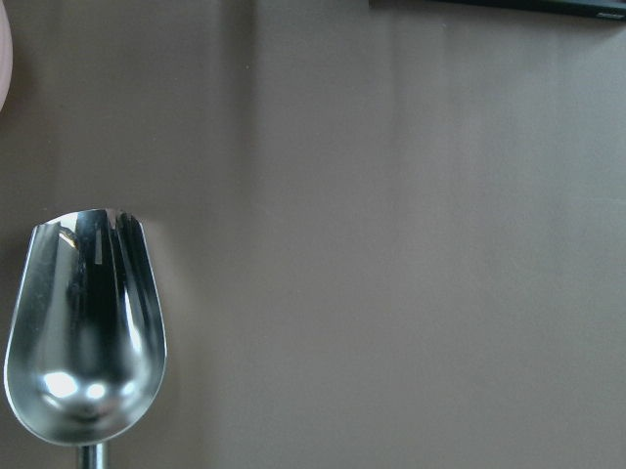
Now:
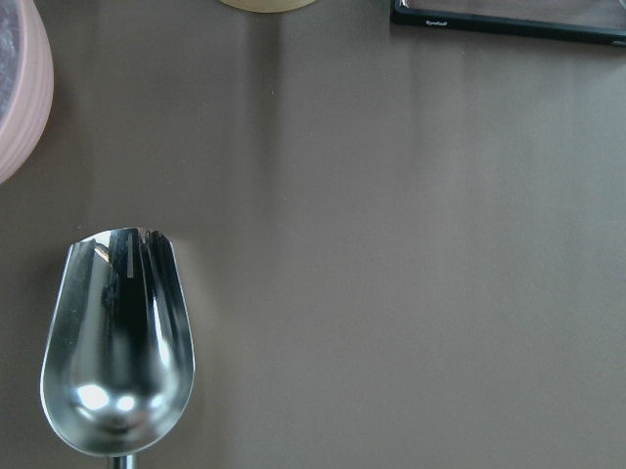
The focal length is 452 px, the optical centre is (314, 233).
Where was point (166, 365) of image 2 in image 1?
[138, 352]
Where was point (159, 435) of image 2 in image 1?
[131, 422]
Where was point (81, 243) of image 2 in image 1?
[46, 225]
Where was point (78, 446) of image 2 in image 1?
[45, 435]
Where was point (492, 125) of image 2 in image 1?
[475, 101]
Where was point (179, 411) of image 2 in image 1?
[151, 398]
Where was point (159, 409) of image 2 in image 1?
[131, 397]
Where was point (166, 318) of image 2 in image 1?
[137, 303]
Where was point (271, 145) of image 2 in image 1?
[246, 122]
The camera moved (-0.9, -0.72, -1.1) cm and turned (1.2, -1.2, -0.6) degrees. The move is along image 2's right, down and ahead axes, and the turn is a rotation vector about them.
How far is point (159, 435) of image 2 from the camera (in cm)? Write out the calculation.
In image 1: (131, 422)
Lens distortion: small
Corrected for the turn = (131, 422) rotated by (-1.2, 1.2, 0.6) degrees = (138, 430)
Parallax in x = 138 - 159 = -21 px
Pixels from centre = 138 - 314 = -176 px
Depth = (focal length · move right - pixels from centre · move ahead) / parallax = (452 · (-0.9) - (-176) · (-1.1)) / (-21) = (-406.8 - 193.6) / (-21) = -600.4 / (-21) = 28.6 cm
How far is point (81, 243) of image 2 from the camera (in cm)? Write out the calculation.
In image 1: (46, 225)
Lens distortion: small
Corrected for the turn = (46, 225) rotated by (-1.2, 1.2, 0.6) degrees = (59, 232)
Parallax in x = 59 - 81 = -22 px
Pixels from centre = 59 - 314 = -255 px
Depth = (focal length · move right - pixels from centre · move ahead) / parallax = (452 · (-0.9) - (-255) · (-1.1)) / (-22) = (-406.8 - 280.5) / (-22) = -687.3 / (-22) = 31.2 cm
